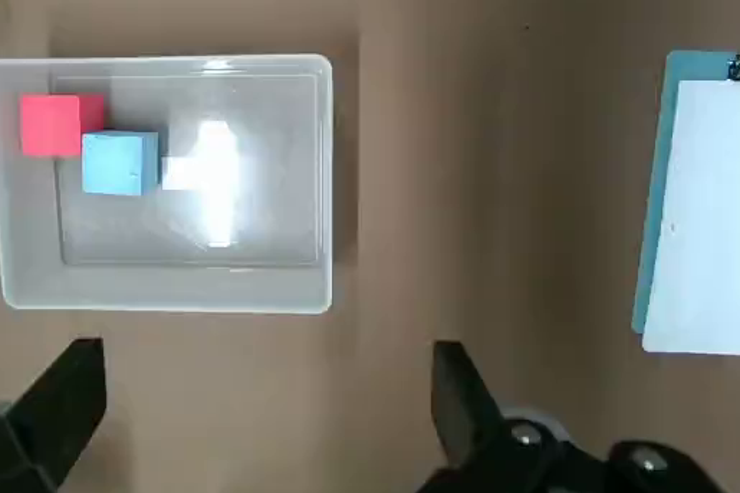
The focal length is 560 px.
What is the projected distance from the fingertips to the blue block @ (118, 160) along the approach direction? 40.2 centimeters
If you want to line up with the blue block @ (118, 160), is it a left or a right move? left
